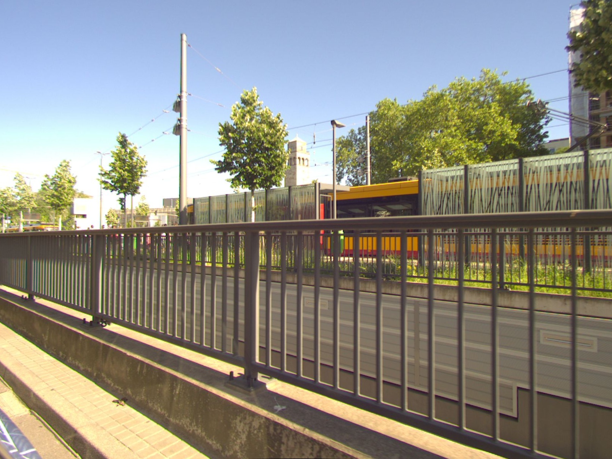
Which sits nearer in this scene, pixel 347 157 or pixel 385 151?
pixel 385 151

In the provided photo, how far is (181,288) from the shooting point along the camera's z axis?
1307 cm

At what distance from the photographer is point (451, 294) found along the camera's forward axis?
280 inches

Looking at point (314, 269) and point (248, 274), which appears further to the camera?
point (248, 274)

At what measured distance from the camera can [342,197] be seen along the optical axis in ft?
54.6

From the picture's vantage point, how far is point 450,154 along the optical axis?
37.0m

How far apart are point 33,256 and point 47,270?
57 cm

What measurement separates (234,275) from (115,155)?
11731 mm

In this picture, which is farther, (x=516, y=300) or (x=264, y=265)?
(x=264, y=265)

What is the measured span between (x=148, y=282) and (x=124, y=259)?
1199cm

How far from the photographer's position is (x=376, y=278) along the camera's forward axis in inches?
326

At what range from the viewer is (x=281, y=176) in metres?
12.7

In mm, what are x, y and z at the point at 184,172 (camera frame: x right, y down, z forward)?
(-5189, -2387, 16245)

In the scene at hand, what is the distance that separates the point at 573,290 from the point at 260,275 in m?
7.04

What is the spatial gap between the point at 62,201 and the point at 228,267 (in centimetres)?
1961

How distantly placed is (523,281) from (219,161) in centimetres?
962

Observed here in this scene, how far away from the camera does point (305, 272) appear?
33.5ft

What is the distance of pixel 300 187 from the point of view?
13186 mm

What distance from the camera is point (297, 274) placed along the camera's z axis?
9.55 m

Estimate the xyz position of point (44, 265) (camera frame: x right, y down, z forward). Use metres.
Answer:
(-3.51, 0.47, 5.06)

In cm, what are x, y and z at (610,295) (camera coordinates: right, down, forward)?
(466, 99, 593)

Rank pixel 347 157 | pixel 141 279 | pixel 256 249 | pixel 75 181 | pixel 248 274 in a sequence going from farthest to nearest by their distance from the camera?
pixel 347 157, pixel 75 181, pixel 141 279, pixel 256 249, pixel 248 274

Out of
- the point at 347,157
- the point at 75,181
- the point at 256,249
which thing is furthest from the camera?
the point at 347,157
